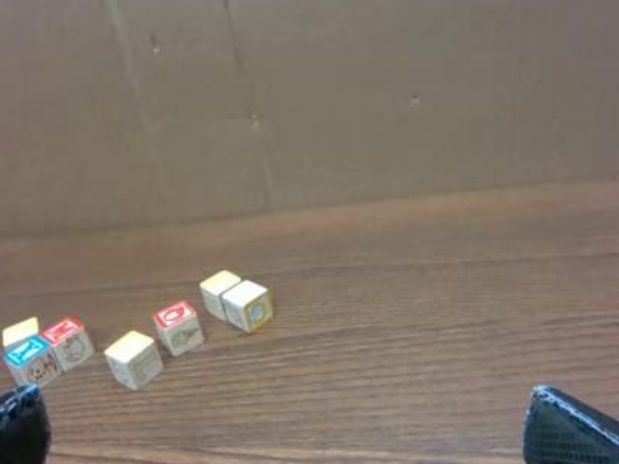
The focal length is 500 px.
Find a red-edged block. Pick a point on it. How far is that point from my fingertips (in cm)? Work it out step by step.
Where the fingertips would meet: at (281, 413), depth ≈ 9.5 cm
Red-edged block: at (177, 323), depth ≈ 41.5 cm
Ahead = object depth − fingertip depth = 41.5 − 9.5 = 32.0 cm
Right of the fingertips ≈ -8.9 cm
Down from the fingertips ≈ 4.2 cm
Distance = √(ahead² + right² + down²) = √(32.0² + (-8.9)² + 4.2²) = 33.5 cm
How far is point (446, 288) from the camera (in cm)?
43.9
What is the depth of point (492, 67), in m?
0.542
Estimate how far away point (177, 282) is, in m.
0.542
